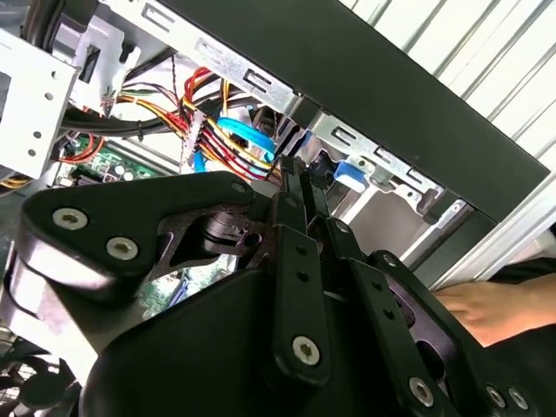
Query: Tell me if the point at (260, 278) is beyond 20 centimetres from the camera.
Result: Nope
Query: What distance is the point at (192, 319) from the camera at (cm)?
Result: About 6.8 centimetres.
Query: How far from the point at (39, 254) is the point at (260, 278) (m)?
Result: They're about 0.047 metres apart.
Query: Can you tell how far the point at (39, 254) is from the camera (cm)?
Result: Roughly 6.5 centimetres from the viewpoint.
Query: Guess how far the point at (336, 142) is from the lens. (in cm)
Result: About 16.2 centimetres.
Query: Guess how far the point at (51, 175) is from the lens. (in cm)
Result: Approximately 32.2 centimetres.
